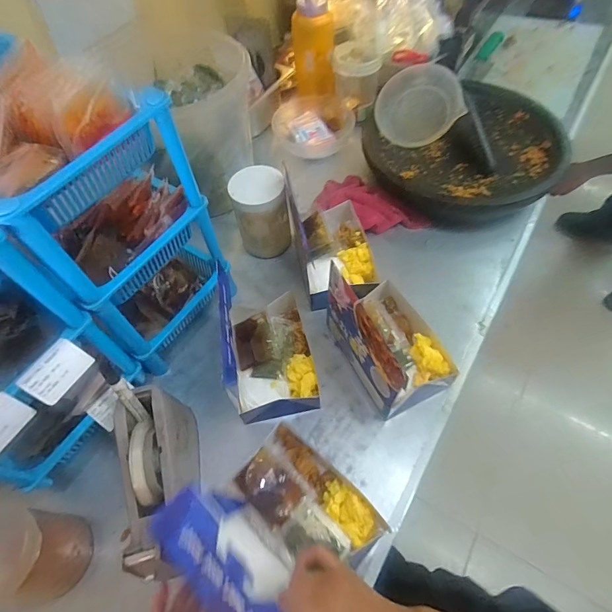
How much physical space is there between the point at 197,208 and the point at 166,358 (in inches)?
9.71

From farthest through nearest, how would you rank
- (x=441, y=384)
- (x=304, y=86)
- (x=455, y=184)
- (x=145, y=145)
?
1. (x=304, y=86)
2. (x=455, y=184)
3. (x=441, y=384)
4. (x=145, y=145)

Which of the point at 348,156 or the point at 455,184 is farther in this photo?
the point at 348,156

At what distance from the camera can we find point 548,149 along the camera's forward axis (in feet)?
2.384

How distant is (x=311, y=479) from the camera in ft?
1.576

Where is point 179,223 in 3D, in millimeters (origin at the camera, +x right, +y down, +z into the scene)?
(-158, -103, 487)

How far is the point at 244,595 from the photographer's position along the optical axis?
12.63 inches

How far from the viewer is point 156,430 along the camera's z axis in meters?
0.464

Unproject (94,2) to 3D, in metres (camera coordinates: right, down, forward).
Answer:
(-0.415, -0.594, 0.764)

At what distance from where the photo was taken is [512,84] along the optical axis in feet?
3.325

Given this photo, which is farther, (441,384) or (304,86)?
(304,86)

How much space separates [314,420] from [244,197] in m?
0.355

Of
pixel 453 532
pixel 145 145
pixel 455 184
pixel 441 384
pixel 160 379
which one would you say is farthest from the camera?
pixel 453 532

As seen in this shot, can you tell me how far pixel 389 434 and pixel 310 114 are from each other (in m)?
0.694

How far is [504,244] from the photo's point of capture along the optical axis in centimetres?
68.4

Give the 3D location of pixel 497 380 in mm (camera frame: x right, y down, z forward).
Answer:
(774, 300, 1573)

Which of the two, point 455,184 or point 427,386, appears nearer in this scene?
point 427,386

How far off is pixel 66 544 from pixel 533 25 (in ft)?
4.921

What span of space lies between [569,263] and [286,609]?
6.284ft

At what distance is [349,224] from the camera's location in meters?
0.667

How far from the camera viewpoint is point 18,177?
0.356 metres

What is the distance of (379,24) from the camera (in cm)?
82.8

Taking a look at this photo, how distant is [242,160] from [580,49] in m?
0.945
